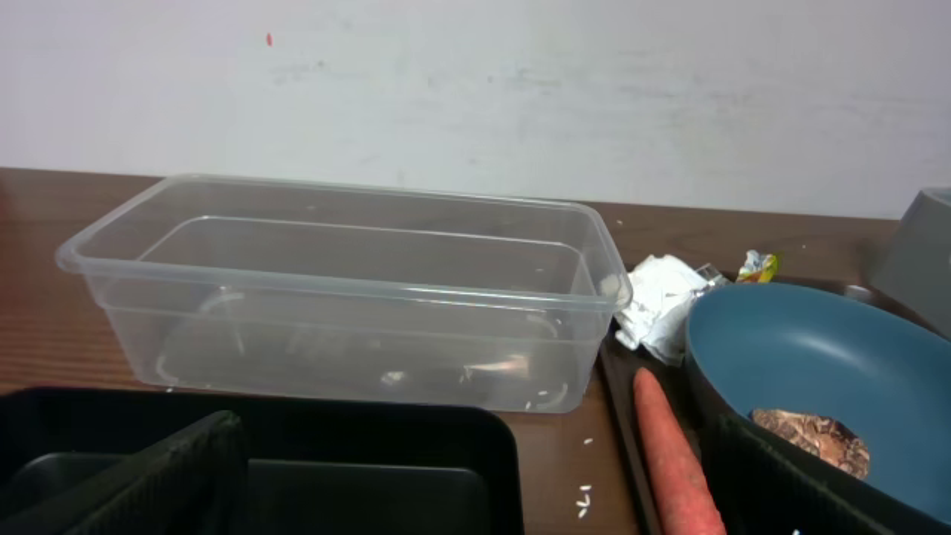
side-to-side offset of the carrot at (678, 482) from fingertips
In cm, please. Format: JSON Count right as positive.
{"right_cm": 10.3}
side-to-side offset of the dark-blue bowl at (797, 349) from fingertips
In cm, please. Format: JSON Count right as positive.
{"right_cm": 24.7}
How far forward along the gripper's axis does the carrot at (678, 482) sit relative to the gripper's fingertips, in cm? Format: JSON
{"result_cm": 10.2}
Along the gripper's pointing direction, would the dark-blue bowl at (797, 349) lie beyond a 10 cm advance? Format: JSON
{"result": true}
